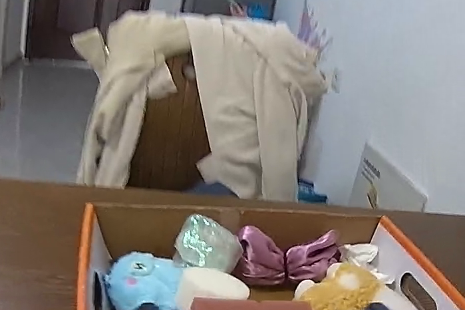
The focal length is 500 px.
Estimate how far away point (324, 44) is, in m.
2.067
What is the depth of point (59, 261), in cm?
47.2
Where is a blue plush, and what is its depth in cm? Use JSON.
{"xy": [141, 279], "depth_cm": 41.3}
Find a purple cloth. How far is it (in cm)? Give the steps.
Pixel: (263, 264)
Edges: (243, 255), (339, 260)
Size in pixels = sqrt((339 - 243)**2 + (260 - 255)**2) = 96 px
True size ~ 9.9 cm
Depth = focal length * true size / size in pixels = 500 * 9.9 / 96 = 51.6 cm
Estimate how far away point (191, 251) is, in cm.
44.7
